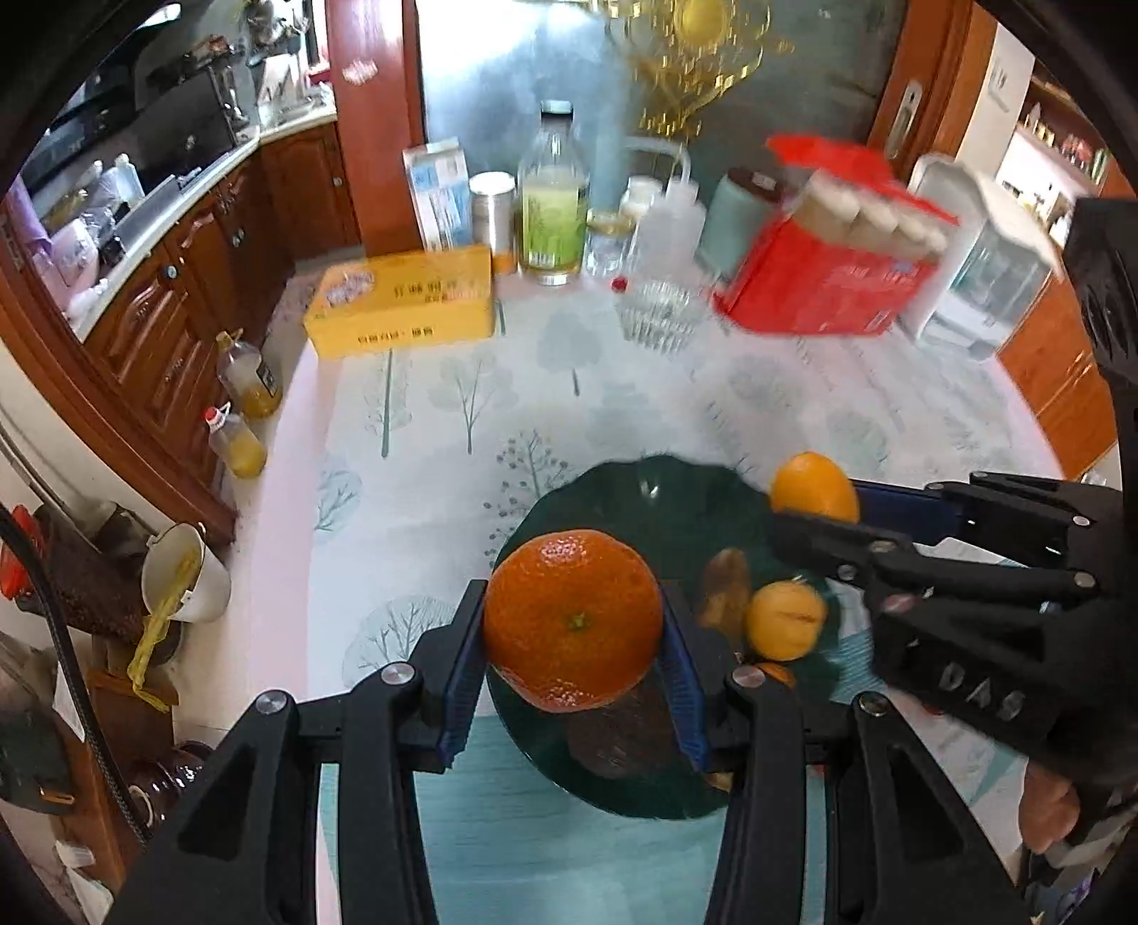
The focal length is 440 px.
Relative to the camera, the big deep-orange tangerine at pixel (575, 608) sits at a depth of 94 mm.
To fit around the big deep-orange tangerine at pixel (575, 608), the fingers should spread 43 mm.
